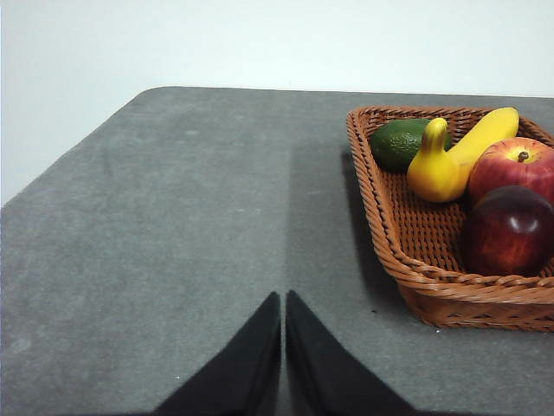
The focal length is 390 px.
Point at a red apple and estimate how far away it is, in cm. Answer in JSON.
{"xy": [512, 165], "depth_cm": 30.9}
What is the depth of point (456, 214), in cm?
35.8
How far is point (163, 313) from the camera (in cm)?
26.9
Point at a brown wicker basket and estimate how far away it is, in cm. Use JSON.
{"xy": [381, 217], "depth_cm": 26.3}
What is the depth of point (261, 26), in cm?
64.8
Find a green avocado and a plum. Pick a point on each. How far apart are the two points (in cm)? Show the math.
Green avocado: pixel (401, 142), depth ≈ 40.2 cm
Plum: pixel (508, 229), depth ≈ 25.0 cm
Gap in the image plane ≈ 8.3 cm
Depth gap = 40.2 - 25.0 = 15.2 cm
Straight-line distance = sqrt(gap in the image plane^2 + depth gap^2) = sqrt(8.3^2 + 15.2^2) = 17.3 cm
